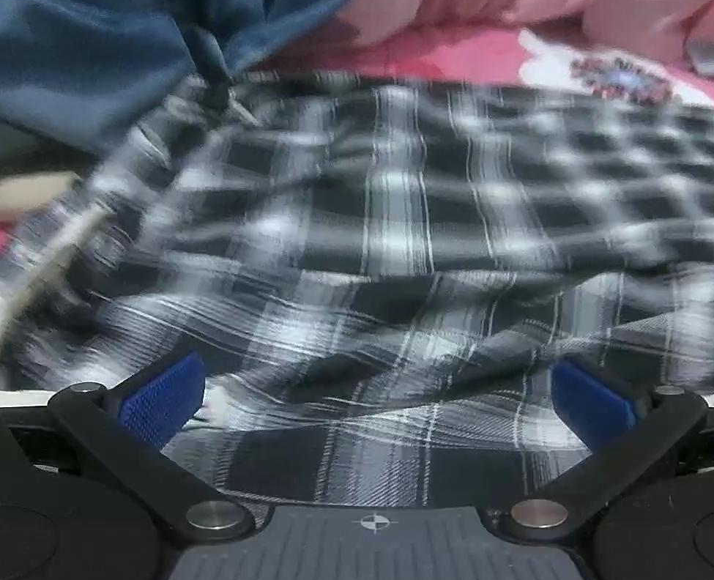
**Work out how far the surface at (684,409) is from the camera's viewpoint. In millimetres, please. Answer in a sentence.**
The range from the camera to the surface at (684,409) is 83 millimetres.

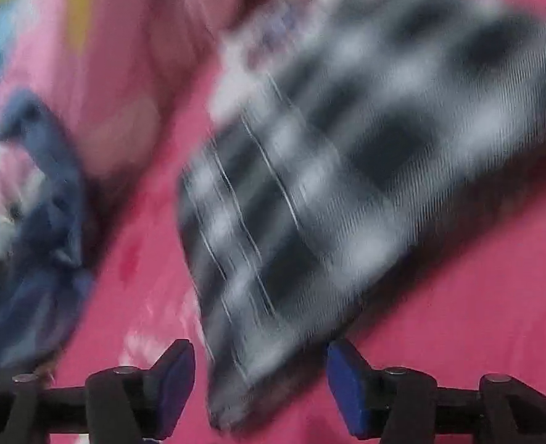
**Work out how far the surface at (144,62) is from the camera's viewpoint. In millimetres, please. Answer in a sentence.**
The range from the camera to the surface at (144,62) is 627 millimetres.

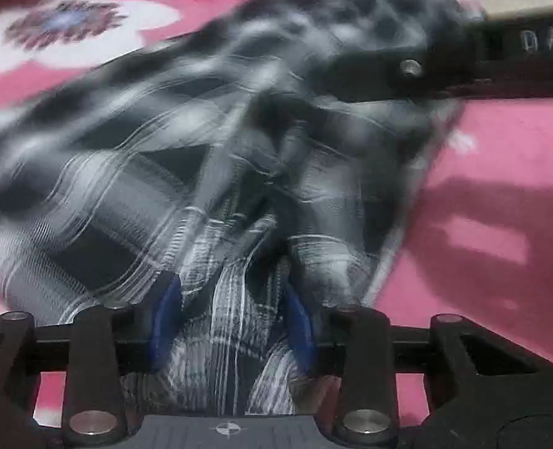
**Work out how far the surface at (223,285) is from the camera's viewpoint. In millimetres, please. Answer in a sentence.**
The range from the camera to the surface at (223,285) is 152 millimetres.

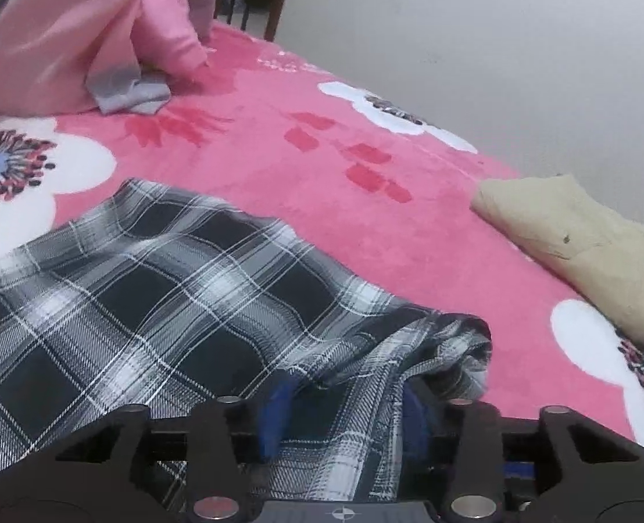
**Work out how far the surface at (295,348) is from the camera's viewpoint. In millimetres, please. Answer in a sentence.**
The range from the camera to the surface at (295,348) is 191 millimetres.

